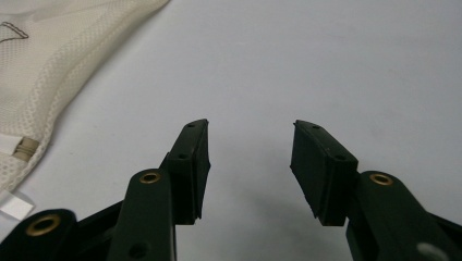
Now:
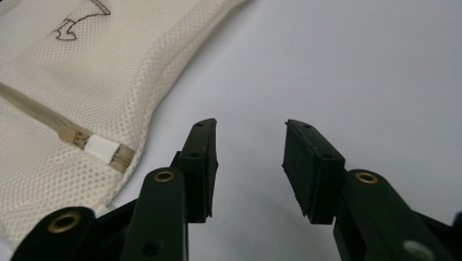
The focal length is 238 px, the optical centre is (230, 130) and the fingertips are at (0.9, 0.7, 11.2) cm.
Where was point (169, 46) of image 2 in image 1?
[71, 52]
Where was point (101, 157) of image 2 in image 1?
[3, 150]
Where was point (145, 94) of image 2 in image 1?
[47, 93]
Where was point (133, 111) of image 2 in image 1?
[34, 108]
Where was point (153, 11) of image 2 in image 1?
[64, 29]
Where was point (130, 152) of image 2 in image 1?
[33, 143]
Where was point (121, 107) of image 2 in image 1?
[23, 105]
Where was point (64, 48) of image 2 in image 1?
out of view
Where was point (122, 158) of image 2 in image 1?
[26, 148]
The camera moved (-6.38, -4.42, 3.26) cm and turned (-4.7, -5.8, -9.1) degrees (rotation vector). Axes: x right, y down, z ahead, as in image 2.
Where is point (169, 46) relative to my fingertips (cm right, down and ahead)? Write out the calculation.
In image 1: (71, 52)
Lens distortion: small
With the camera's turn undone = (71, 52) rotated by (4.7, 5.8, 9.1) degrees = (114, 13)
Disparity in x = 114 − 169 = -55 px
Pixels from centre = 114 − 230 = -116 px
Depth = (focal length × move right − pixels from centre × move ahead) / disparity = (238 × (-6.38) − (-116) × 3.26) / (-55) = (-1518.44 − (-378.16)) / (-55) = -1140.28 / (-55) = 20.7 cm
Right of the camera = (x − centre x) × depth / focal length = (169 − 230) × 20.7 / 238 = -5.3 cm
Down from the camera = (y − centre y) × depth / focal length = (46 − 130) × 20.7 / 238 = -7.3 cm
From the fingertips = (right, down, depth) − fingertips = (-5.3, -7.3, 20.7) − (0.9, 0.7, 11.2) = (-6.2, -8.0, 9.5) cm
Between the fingers? no
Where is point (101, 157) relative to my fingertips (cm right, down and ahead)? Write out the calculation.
In image 1: (3, 150)
Lens distortion: small
With the camera's turn undone = (3, 150) rotated by (4.7, 5.8, 9.1) degrees = (46, 98)
Disparity in y = 98 − 157 = -59 px
Pixels from centre = 98 − 130 = -32 px
Depth = (focal length × move down − pixels from centre × move ahead) / disparity = (238 × (-4.42) − (-32) × 3.26) / (-59) = (-1051.96 − (-104.32)) / (-59) = -947.64 / (-59) = 16.1 cm
Right of the camera = (x − centre x) × depth / focal length = (101 − 230) × 16.1 / 238 = -8.7 cm
Down from the camera = (y − centre y) × depth / focal length = (157 − 130) × 16.1 / 238 = 1.8 cm
From the fingertips = (right, down, depth) − fingertips = (-8.7, 1.8, 16.1) − (0.9, 0.7, 11.2) = (-9.6, 1.1, 4.9) cm
Between the fingers? no
